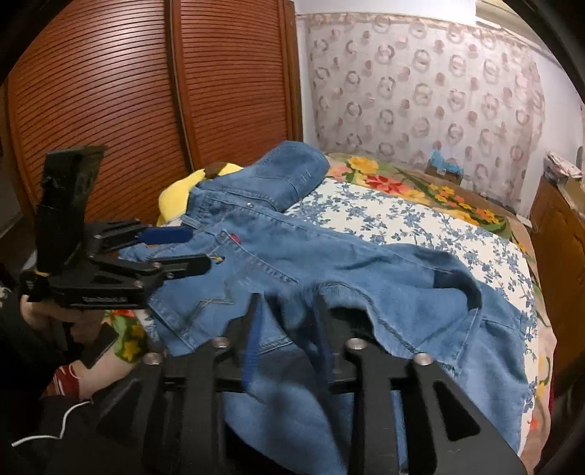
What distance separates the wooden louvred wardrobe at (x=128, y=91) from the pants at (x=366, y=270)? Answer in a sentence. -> Measured point to point, the wooden louvred wardrobe at (x=128, y=91) and the pants at (x=366, y=270) are 94.1 cm apart.
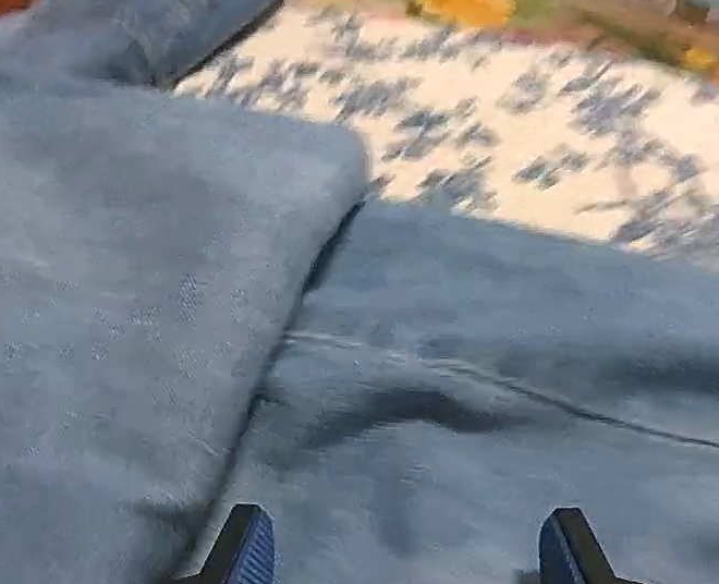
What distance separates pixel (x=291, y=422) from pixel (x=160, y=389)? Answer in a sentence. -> Measured point to point, pixel (x=291, y=422) and pixel (x=160, y=389) are 3.0 cm apart.
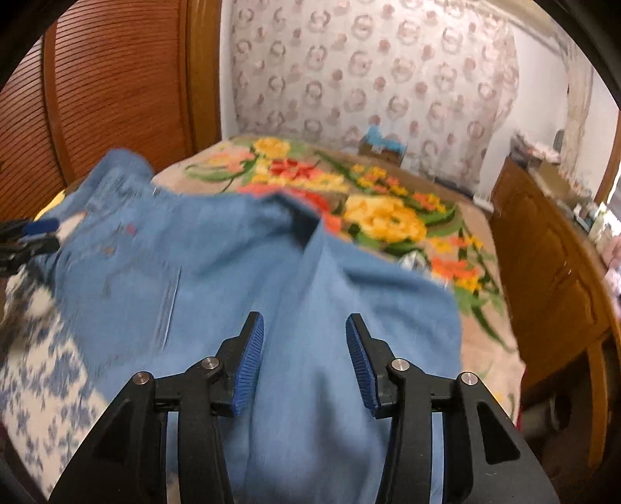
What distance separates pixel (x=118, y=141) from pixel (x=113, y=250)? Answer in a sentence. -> Measured point to point, pixel (x=118, y=141) and pixel (x=113, y=250) are 89.7 cm apart.
